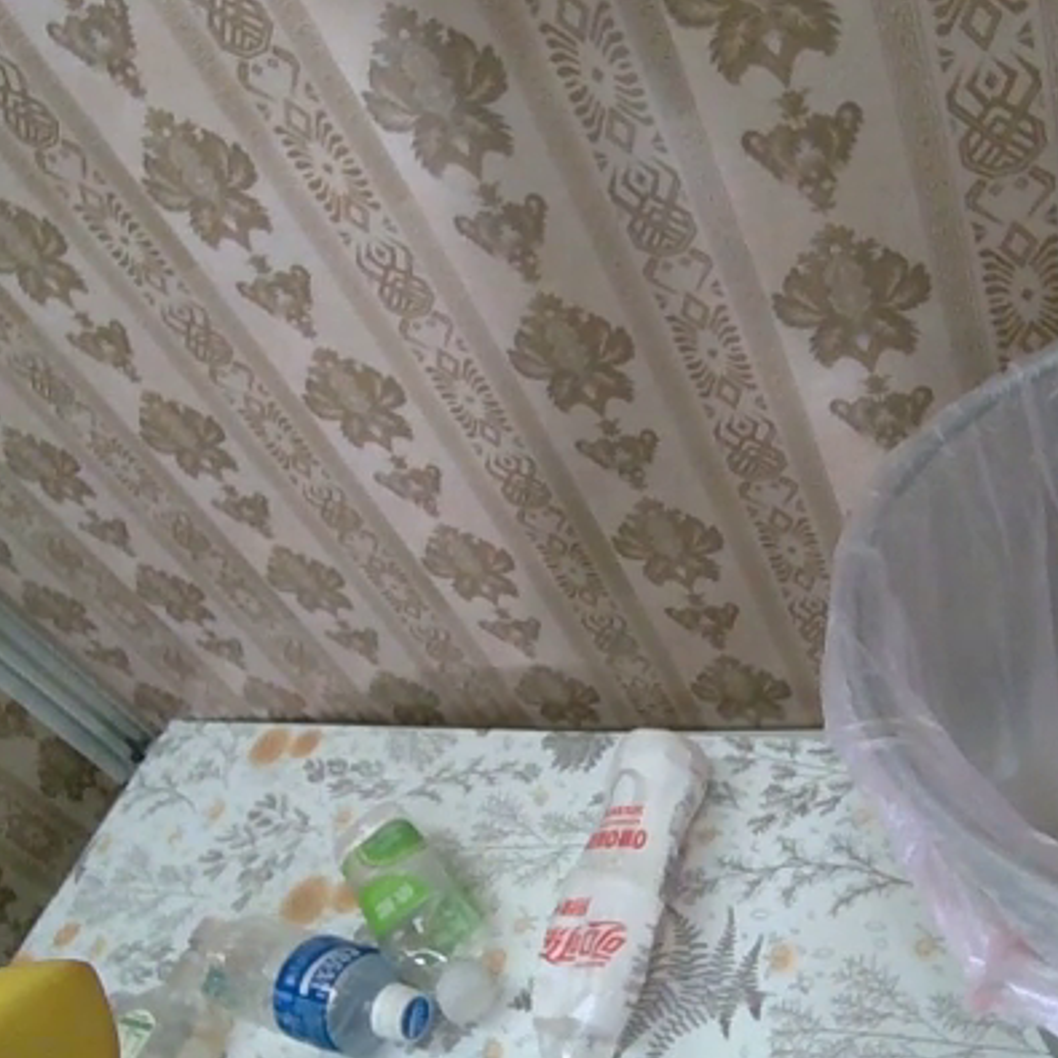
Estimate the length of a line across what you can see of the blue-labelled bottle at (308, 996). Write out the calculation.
Physical size ≈ 5.9 cm
Edges: (297, 1036), (325, 936)
Size in pixels = √((325 − 297)² + (1036 − 936)²) = 104 px
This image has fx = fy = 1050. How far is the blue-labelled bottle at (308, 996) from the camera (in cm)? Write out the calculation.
Depth = focal length × physical size / size in pixels = 1050 × 5.9 / 104 = 59.6 cm
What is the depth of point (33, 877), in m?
0.93
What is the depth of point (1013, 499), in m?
0.41
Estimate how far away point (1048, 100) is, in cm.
37.2
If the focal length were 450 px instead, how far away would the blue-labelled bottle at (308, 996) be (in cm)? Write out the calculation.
Depth = focal length × physical size / size in pixels = 450 × 5.9 / 104 = 25.5 cm
